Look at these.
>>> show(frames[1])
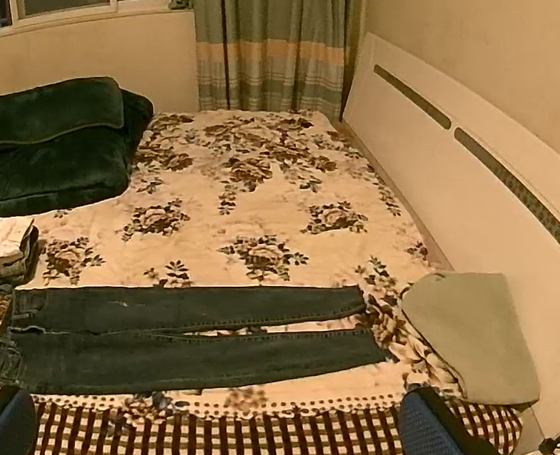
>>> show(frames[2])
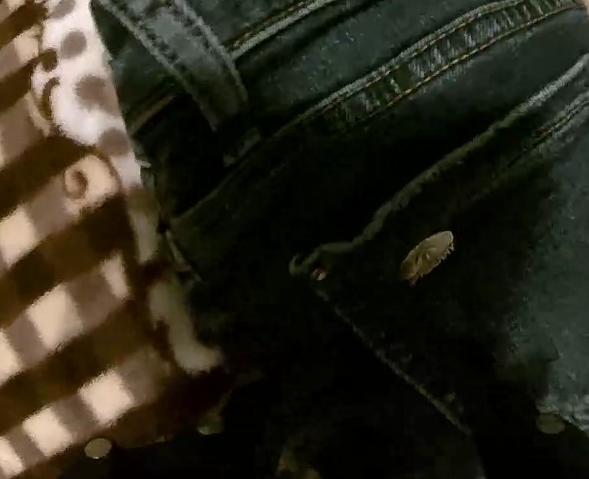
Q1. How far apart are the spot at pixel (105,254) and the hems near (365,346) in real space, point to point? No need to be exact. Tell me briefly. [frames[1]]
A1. Estimated: 800 mm.

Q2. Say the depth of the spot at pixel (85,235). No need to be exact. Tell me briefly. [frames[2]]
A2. 114 mm.

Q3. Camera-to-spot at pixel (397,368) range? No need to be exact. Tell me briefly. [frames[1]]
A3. The spot at pixel (397,368) sits about 991 mm away.

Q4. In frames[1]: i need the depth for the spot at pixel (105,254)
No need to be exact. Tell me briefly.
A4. Its depth is about 1251 mm.

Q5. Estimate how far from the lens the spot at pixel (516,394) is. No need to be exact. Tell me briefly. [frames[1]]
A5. 899 mm or so.

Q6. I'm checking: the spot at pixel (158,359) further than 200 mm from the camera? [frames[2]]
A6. no

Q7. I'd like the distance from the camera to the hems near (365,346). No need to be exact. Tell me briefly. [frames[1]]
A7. Around 1047 mm.

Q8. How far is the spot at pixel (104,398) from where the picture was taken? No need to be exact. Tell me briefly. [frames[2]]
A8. About 114 mm.

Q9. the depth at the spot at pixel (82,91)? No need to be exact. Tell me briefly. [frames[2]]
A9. Close to 111 mm.

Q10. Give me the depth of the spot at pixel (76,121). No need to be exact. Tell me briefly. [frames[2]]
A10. Maybe 112 mm.

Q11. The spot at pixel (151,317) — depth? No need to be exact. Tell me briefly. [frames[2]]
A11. Its depth is about 115 mm.

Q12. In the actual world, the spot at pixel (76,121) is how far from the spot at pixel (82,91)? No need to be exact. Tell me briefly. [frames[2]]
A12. roughly 10 mm

